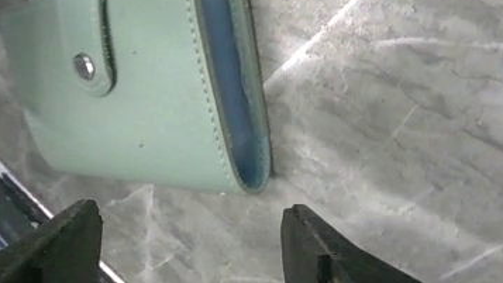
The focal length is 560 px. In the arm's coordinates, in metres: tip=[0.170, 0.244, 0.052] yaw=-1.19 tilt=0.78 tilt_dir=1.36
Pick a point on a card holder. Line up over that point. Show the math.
Card holder: pixel (134, 59)
Where the gripper would land: (286, 149)
Offset right in the image ≈ -0.046 m
Offset up in the image ≈ 0.026 m
Image right, in the arm's axes = (cos(yaw), sin(yaw)) = (cos(-1.19), sin(-1.19)) = (0.372, -0.928)
Image up, in the arm's axes = (-sin(yaw), cos(yaw)) = (0.928, 0.372)
Move = offset right · image right + offset up · image up = -0.046 · (0.372, -0.928) + 0.026 · (0.928, 0.372) = (0.007, 0.052) m
Goal = tip + move = (0.170, 0.244) + (0.007, 0.052) = (0.177, 0.296) m
Length of the move = √(0.007² + 0.052²) = 0.052 m
Lined up before moving (within 0.02 m)? 0.052 ≥ 0.02, so no
